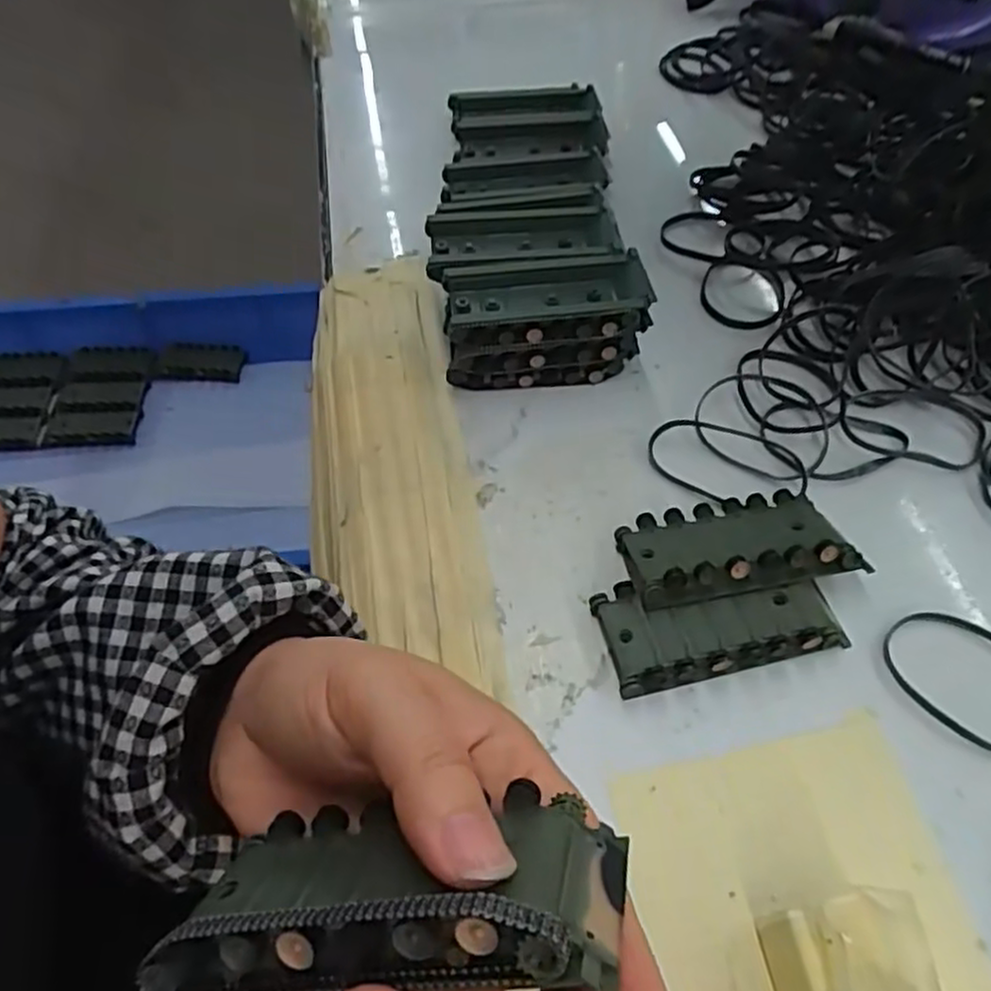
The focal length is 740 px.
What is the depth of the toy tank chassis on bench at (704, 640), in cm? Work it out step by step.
Edge pixels: (607, 645), (822, 593)
True span ≈ 8.9 cm
Apparent span = √((822 − 607)² + (645 − 593)²) = 221 px
Distance from the camera = focal length × true span / apparent span = 740 × 8.9 / 221 = 29.8 cm
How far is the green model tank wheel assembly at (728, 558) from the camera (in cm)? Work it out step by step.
Edge pixels: (625, 566), (836, 530)
True span ≈ 9.1 cm
Apparent span = √((836 − 625)² + (566 − 530)²) = 214 px
Distance from the camera = focal length × true span / apparent span = 740 × 9.1 / 214 = 31.5 cm
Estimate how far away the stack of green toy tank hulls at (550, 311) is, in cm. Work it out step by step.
Edge pixels: (445, 322), (655, 301)
True span ≈ 10.9 cm
Apparent span = √((655 − 445)² + (322 − 301)²) = 211 px
Distance from the camera = focal length × true span / apparent span = 740 × 10.9 / 211 = 38.2 cm
